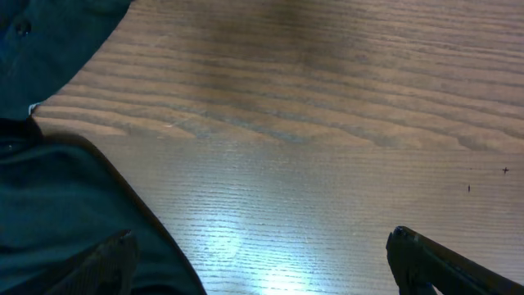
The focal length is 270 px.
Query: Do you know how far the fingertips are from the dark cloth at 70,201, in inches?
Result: around 8.2 in
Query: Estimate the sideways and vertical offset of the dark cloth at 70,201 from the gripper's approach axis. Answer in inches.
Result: left 6.5 in and down 2.7 in
